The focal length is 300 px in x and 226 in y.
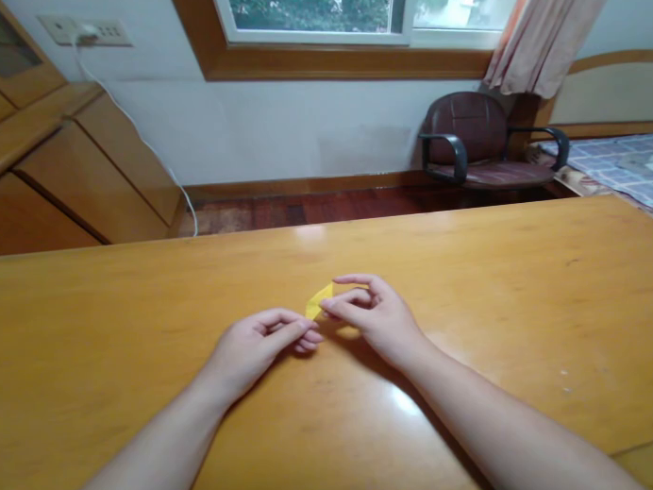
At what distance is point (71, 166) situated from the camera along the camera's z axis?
3.412 feet

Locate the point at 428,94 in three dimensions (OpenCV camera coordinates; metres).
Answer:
(0.522, -1.003, 1.517)

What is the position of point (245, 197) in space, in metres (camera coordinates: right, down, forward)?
(-0.455, -0.361, 1.868)

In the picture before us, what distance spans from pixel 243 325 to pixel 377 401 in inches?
7.01

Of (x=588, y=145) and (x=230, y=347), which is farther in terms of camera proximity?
(x=588, y=145)

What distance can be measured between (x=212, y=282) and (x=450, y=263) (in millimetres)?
358

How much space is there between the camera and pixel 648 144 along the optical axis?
1418mm

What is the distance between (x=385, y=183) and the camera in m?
1.90

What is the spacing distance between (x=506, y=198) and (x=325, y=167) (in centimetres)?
120.1

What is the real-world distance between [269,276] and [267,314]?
133 millimetres

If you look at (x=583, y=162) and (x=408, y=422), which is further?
(x=583, y=162)

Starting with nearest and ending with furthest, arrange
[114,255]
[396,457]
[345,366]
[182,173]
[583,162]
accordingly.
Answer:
[396,457], [345,366], [114,255], [583,162], [182,173]

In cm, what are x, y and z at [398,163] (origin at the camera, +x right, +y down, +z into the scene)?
(43.9, -65.2, 180.0)

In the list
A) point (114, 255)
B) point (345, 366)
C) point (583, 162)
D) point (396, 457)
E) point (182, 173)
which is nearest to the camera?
point (396, 457)

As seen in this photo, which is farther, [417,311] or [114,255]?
[114,255]

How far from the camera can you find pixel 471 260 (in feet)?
1.47

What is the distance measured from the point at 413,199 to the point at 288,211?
77.3 cm

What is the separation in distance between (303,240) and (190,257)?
0.576ft

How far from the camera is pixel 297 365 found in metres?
0.34

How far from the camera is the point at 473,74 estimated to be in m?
1.43

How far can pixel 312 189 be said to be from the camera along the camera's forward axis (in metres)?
1.88

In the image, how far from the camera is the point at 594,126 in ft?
5.58

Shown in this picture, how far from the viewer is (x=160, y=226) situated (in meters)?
1.52
